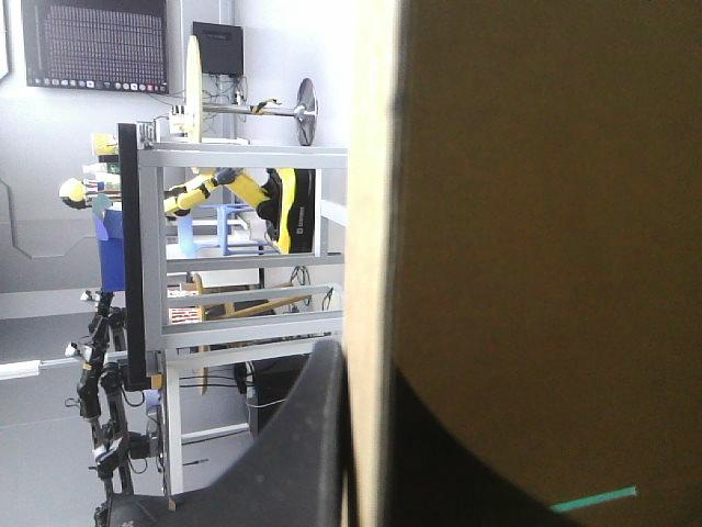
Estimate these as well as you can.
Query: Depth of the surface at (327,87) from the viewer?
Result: 307 centimetres
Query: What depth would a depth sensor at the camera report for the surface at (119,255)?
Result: 187 centimetres
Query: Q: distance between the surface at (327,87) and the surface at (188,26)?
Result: 310 centimetres
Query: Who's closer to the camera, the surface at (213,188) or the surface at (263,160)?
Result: the surface at (263,160)
